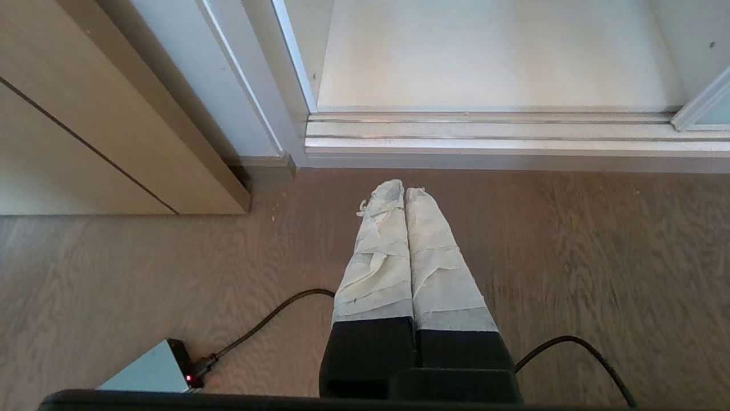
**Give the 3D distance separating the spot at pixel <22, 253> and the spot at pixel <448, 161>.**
~95.7 cm

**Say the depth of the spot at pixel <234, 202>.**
~74.0 cm

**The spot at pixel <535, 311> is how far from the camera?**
~68.9 cm

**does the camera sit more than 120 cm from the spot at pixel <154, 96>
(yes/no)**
no

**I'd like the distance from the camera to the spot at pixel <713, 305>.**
~67.2 cm

